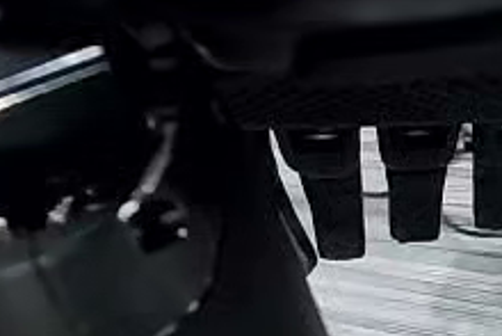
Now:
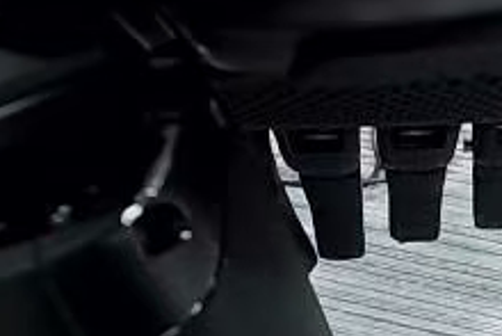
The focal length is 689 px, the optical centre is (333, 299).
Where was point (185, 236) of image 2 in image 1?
on the gripper
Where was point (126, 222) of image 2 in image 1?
on the gripper
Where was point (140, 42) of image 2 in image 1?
on the gripper
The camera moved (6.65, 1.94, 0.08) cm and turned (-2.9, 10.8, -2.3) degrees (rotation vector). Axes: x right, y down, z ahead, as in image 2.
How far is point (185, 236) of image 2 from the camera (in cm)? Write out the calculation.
Same point in image 1: it moves with the camera, so can't triangulate
Depth by eye ≈ 6.3 cm
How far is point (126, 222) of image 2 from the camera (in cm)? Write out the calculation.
Same point in image 1: it moves with the camera, so can't triangulate
Depth by eye ≈ 5.8 cm
